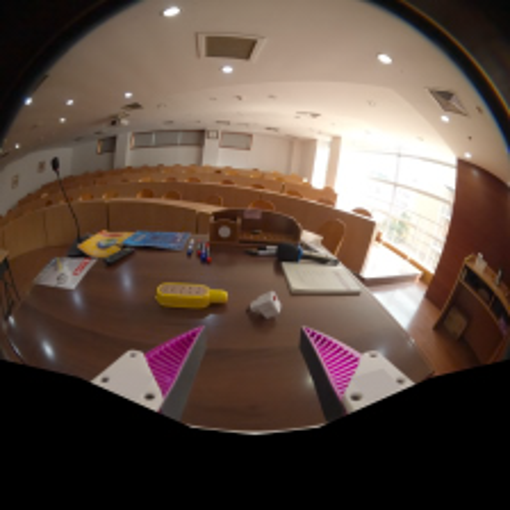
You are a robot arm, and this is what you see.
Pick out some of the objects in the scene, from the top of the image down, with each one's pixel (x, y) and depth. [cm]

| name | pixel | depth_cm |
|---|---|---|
| wooden chair | [174, 194] | 303.7 |
| wooden chair | [262, 203] | 282.8 |
| wooden desk organizer | [226, 226] | 81.9 |
| wooden chair | [333, 231] | 221.9 |
| blue booklet | [144, 240] | 77.8 |
| yellow booklet | [105, 242] | 69.2 |
| black microphone | [285, 251] | 75.7 |
| black remote control | [121, 253] | 61.6 |
| white notebook | [301, 278] | 64.2 |

